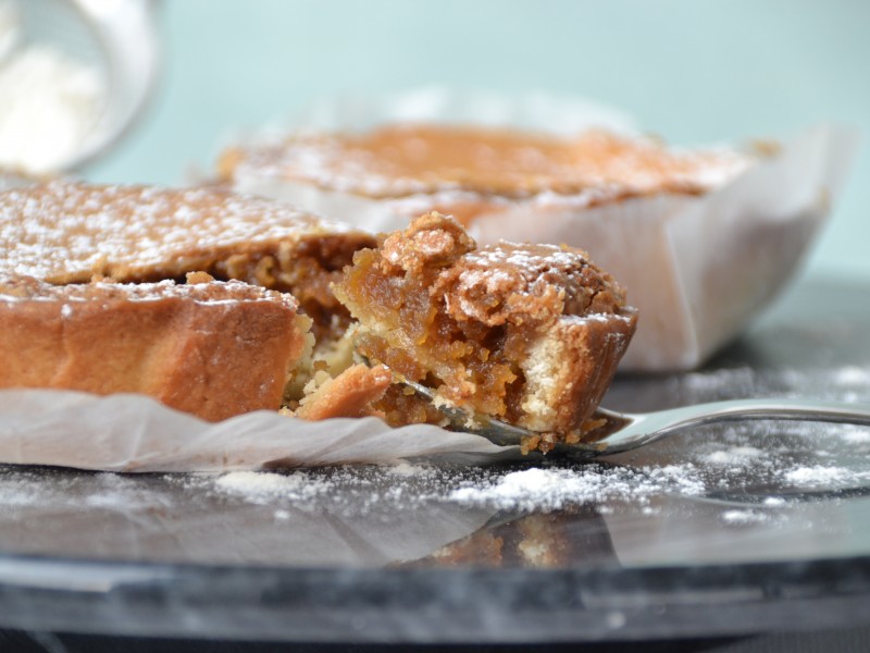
The span of the tart seen at (549,208) along its longest direction is 0.112 meters.
The length of the golden pastry crust seen at (479,163) is about 0.110 meters.
The span of the tart slice seen at (491,324) along its longest direction is 0.042 meters.
